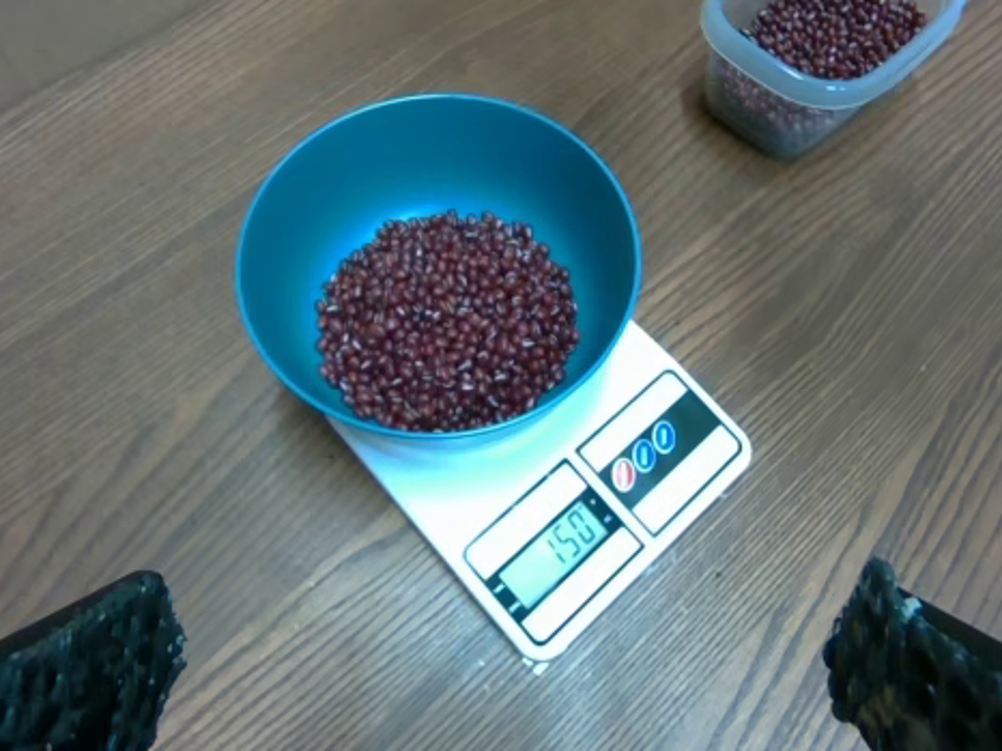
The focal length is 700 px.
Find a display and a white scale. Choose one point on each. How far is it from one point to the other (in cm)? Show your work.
Display: at (562, 547), depth ≈ 32.4 cm
White scale: at (551, 504), depth ≈ 33.0 cm
Gap across the image ≈ 1.9 cm
Depth gap = 33.0 - 32.4 = 0.6 cm
Total distance = sqrt(gap across the image^2 + depth gap^2) = sqrt(1.9^2 + 0.6^2) = 2.0 cm
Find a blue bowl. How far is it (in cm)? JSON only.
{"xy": [422, 156], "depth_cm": 34.8}
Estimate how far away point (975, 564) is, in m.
0.34
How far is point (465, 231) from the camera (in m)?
0.36
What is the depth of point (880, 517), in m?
0.35
